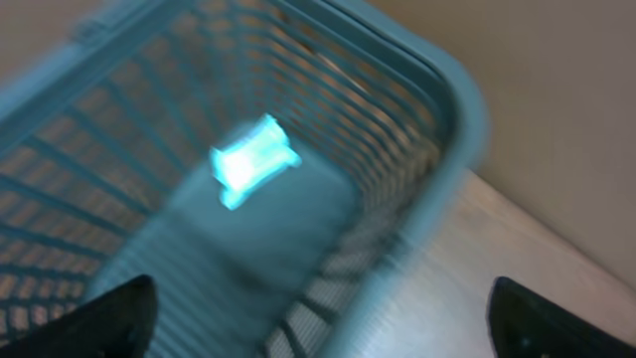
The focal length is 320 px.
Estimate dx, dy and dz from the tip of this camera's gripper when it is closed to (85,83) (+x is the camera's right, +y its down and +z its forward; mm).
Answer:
(-187, -112, 162)

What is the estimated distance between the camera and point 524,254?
50.9 cm

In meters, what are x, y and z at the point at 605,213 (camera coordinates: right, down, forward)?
(0.393, 0.045, 0.438)

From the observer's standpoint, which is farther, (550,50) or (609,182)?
(609,182)

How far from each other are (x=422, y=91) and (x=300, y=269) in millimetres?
276

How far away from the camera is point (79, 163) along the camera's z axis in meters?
0.295

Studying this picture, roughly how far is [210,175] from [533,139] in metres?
0.455

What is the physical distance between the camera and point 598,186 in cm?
41.8

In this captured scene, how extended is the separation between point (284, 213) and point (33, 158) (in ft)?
0.925

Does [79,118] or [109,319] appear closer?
[109,319]

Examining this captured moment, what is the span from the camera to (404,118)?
1.038ft

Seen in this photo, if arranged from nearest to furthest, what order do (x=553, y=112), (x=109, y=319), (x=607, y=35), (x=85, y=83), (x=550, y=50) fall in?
(x=109, y=319), (x=85, y=83), (x=607, y=35), (x=550, y=50), (x=553, y=112)

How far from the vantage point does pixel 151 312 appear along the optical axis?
0.094 m

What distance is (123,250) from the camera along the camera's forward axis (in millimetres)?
417

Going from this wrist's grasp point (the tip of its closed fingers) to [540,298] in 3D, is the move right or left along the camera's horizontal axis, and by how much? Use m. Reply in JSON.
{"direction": "right", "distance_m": 0.053}

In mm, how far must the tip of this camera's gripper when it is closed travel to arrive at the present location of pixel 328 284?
270

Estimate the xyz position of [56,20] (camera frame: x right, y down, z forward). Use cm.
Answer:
(-43.2, -26.2, 52.5)

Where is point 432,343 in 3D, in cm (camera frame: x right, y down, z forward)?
(16.0, 23.0, 45.1)

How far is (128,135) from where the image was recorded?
0.325 m

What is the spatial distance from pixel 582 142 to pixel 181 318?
21.43 inches

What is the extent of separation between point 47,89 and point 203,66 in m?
0.151

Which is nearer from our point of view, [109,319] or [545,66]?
[109,319]

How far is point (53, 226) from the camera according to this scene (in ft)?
1.009

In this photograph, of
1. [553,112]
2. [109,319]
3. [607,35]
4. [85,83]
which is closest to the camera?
[109,319]

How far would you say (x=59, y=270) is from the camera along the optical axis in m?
0.344

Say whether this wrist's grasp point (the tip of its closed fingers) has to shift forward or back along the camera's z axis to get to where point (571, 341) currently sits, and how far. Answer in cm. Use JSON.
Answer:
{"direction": "back", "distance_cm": 3.3}

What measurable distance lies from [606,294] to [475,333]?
0.749 feet
